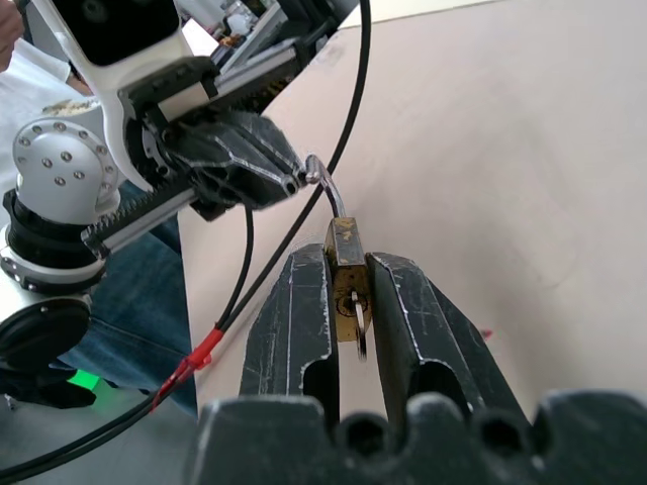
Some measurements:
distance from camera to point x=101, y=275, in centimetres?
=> 29 centimetres from the camera.
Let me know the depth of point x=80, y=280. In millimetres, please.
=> Close to 275 millimetres.
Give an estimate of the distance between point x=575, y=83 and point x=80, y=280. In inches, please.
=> Straight line: 13 inches.
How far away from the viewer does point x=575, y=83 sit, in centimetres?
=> Somewhere near 22 centimetres.
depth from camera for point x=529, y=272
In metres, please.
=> It's roughly 0.17 metres from the lens.
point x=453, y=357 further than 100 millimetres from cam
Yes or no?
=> no
